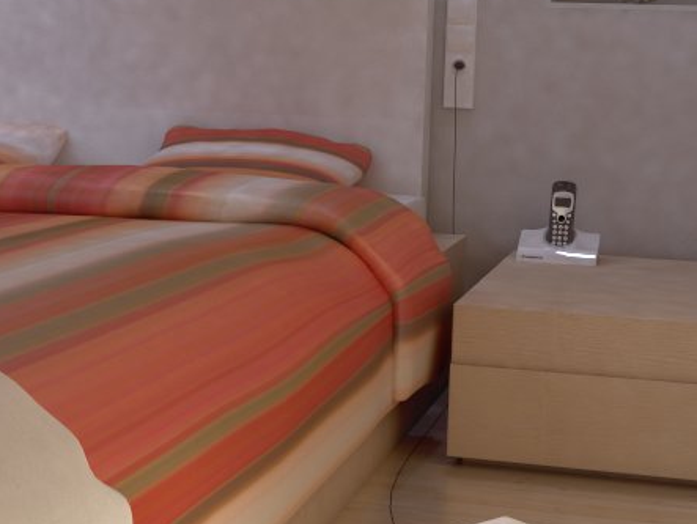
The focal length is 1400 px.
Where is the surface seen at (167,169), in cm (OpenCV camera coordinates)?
(-37, -19, 288)

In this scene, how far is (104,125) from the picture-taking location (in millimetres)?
3783

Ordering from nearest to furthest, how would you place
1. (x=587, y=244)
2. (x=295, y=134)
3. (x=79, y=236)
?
(x=79, y=236), (x=587, y=244), (x=295, y=134)

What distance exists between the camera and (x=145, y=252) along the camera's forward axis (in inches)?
85.2

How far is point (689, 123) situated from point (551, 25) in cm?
43

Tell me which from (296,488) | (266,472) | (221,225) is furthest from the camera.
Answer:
(221,225)

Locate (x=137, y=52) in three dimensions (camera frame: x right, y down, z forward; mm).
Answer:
(-561, -557, 3729)

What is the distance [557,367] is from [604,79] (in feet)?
3.56

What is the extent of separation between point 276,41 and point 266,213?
43.6 inches

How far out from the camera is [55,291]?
1.82 m

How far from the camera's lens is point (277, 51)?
143 inches

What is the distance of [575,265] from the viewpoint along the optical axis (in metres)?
3.31

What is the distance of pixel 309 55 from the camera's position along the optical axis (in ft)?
11.8

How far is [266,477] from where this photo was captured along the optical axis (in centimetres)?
182

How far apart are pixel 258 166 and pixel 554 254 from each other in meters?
0.74

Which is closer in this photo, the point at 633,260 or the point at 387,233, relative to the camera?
the point at 387,233

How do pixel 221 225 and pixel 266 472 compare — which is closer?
pixel 266 472

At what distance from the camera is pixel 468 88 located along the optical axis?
360cm

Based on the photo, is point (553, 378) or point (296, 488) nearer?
point (296, 488)

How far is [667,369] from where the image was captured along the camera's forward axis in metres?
2.65

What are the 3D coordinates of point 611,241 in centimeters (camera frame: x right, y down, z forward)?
(68, -5, 358)

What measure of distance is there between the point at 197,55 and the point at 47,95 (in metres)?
0.45

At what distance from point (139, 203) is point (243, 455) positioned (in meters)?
1.05
